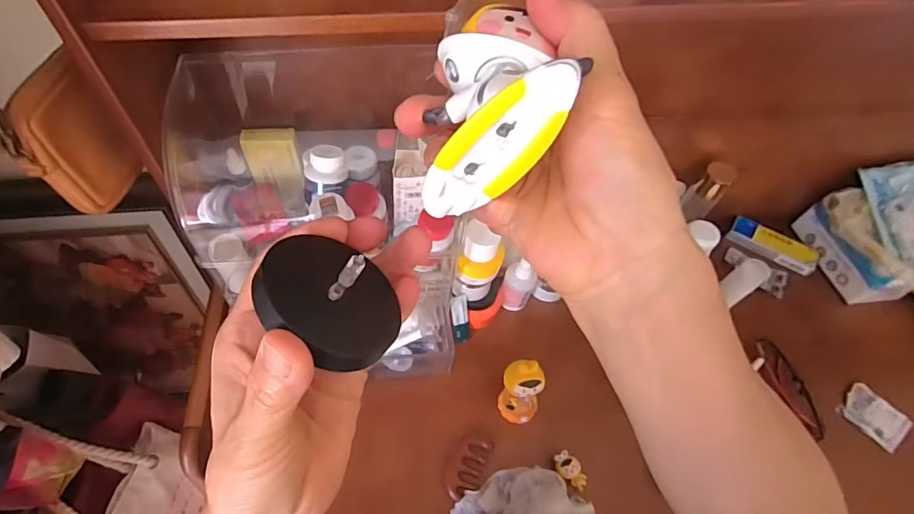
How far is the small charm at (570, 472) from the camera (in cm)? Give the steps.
Edges: (554, 455), (585, 491)
Real size ≈ 6.0 cm
Size in the image = √((585 − 554)² + (491 − 455)²) = 48 px
Focal length ≈ 480 px
Distance = focal length × real size / size in the image = 480 × 6.0 / 48 = 60.0 cm
